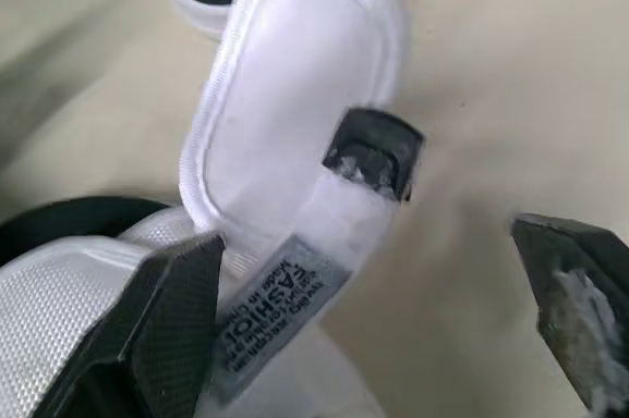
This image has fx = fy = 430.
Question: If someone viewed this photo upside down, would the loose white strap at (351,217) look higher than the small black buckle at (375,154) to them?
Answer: yes

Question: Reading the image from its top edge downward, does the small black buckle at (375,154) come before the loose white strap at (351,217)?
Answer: yes

